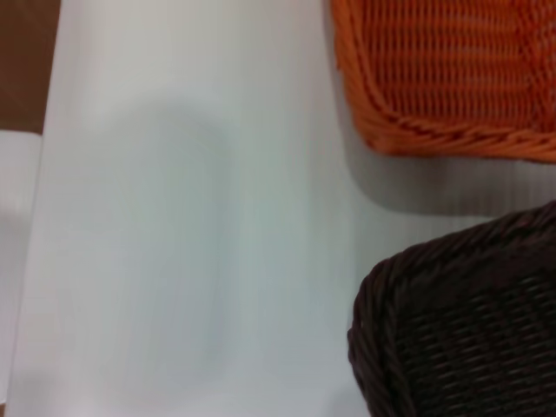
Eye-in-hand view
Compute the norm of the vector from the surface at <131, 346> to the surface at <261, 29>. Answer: I'd say 8.4in.
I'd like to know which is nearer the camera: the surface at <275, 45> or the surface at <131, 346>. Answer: The surface at <131, 346> is the nearer one.
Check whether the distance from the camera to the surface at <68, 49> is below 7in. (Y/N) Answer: N.
